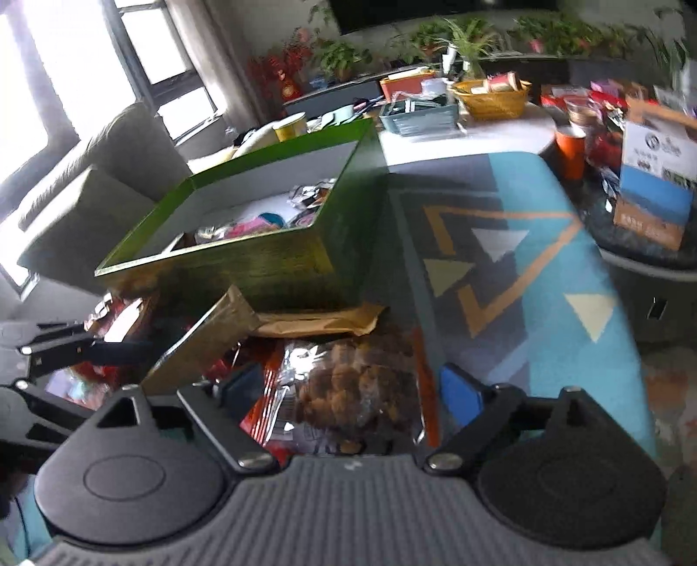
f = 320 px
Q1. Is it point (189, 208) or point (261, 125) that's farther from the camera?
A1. point (261, 125)

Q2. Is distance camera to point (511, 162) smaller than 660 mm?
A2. yes

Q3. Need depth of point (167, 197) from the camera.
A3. about 368 mm

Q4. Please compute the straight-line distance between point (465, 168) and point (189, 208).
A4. about 361 mm

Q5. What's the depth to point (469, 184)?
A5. about 282 mm

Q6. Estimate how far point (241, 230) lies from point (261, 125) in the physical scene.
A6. about 2215 mm

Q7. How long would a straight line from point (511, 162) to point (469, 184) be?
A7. about 66 mm

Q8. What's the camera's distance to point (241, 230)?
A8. about 289 mm

